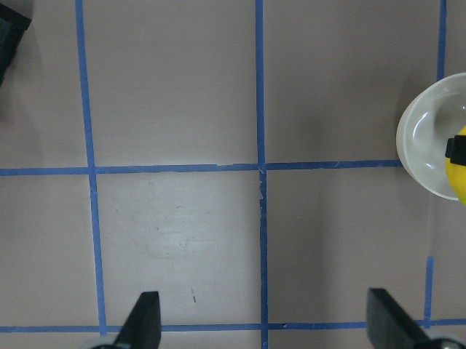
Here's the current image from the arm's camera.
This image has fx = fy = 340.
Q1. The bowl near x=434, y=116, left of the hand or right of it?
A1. right

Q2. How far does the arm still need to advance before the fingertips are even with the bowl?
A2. about 318 millimeters

